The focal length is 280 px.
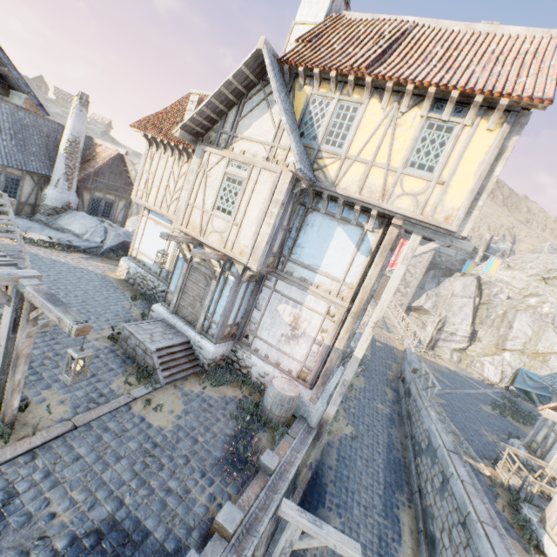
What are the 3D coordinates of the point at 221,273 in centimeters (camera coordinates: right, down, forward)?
(-191, -16, 933)

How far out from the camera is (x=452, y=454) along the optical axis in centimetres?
1024

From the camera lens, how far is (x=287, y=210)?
840cm

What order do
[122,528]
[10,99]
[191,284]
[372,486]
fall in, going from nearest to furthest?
[122,528], [10,99], [191,284], [372,486]

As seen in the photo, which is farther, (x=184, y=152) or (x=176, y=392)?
(x=184, y=152)

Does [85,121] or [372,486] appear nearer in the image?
[372,486]

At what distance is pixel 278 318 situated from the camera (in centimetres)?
952

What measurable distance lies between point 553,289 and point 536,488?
35065 mm

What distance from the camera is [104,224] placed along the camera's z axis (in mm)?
17438

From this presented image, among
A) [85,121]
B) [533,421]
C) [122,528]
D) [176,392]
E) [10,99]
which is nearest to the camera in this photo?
[122,528]

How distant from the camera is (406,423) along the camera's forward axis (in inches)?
566

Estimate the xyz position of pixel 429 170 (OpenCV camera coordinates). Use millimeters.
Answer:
(3821, -2742, 7047)

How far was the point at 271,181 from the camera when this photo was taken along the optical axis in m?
8.26

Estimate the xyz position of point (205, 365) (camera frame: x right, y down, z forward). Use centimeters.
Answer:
(-244, 293, 934)

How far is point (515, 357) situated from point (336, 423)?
94.2 ft

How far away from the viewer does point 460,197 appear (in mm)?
6793

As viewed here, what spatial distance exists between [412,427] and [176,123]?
59.8 ft

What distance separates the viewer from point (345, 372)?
8.44 meters

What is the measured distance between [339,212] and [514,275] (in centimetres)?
3981

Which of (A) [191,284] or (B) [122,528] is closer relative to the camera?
(B) [122,528]

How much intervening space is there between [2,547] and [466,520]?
35.1 ft

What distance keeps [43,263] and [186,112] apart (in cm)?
932

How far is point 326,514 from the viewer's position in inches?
372
